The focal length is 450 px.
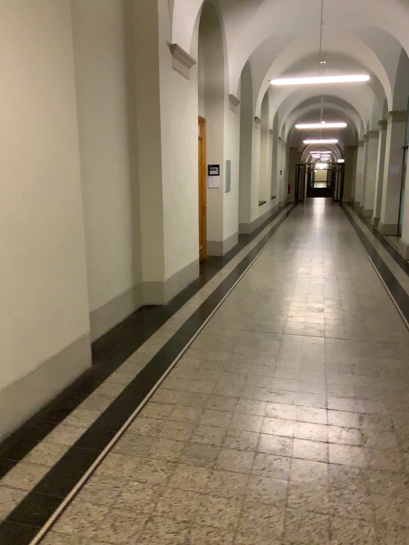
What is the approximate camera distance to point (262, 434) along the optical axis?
9.00ft

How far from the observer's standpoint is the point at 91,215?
4113mm

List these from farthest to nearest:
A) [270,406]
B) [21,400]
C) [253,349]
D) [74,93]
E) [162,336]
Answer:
[162,336] → [253,349] → [74,93] → [270,406] → [21,400]

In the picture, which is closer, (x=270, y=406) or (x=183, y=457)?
(x=183, y=457)

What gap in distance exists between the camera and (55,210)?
10.3ft

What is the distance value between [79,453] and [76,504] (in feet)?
1.38

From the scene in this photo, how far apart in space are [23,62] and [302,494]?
2865 millimetres

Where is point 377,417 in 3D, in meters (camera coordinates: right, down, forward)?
(1.12, 0.97, 2.91)

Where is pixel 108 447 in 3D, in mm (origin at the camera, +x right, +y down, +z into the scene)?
(-549, 1043, 2613)

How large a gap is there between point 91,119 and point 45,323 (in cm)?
201

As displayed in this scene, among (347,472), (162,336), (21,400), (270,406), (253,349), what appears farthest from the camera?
(162,336)

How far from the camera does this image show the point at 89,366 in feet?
12.2

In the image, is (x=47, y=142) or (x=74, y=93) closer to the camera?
(x=47, y=142)

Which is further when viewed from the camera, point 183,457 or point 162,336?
point 162,336

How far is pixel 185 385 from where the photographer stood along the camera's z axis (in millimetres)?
3391

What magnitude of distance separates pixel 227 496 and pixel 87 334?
197 centimetres

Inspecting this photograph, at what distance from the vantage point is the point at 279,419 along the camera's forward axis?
2.91 m

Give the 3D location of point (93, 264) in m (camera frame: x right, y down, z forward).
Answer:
(-1.03, -0.02, 4.22)

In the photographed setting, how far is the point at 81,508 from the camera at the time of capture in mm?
2129

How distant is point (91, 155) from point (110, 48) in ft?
3.67

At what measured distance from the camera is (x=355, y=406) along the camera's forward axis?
3.05 metres

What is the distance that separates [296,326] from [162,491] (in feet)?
8.96

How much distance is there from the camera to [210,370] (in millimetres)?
3641
